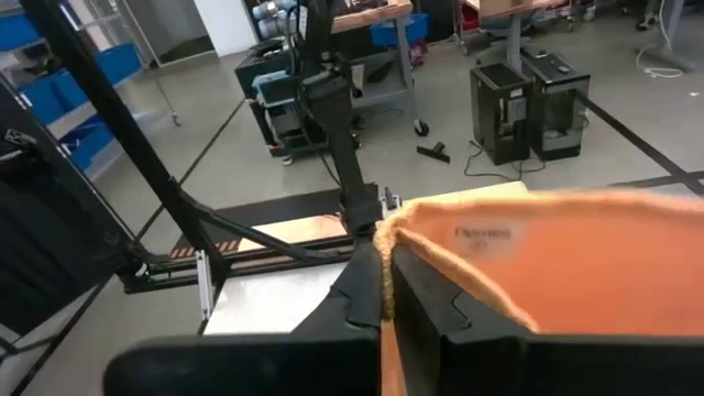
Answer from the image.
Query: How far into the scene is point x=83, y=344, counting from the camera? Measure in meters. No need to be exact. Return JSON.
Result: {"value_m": 2.1}
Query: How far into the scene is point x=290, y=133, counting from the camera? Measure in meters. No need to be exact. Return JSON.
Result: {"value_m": 3.2}
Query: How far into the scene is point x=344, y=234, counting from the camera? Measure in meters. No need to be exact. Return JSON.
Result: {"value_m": 0.9}
